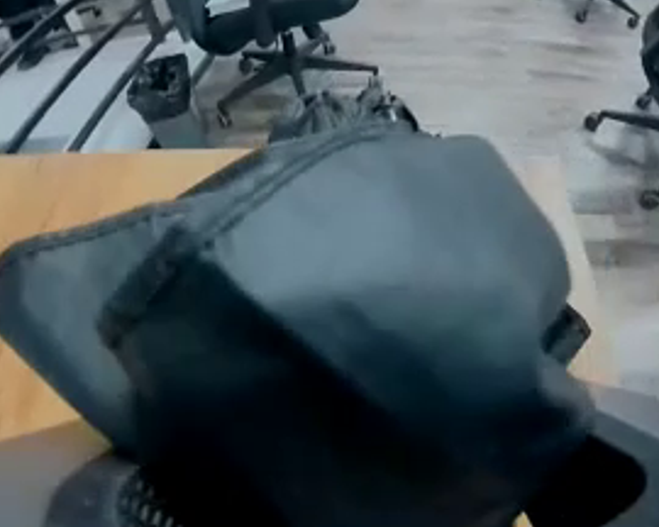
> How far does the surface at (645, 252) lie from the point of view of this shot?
roughly 0.91 metres
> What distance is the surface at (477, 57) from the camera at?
roughly 1.45 metres
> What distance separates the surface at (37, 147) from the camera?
roughly 1.39 metres
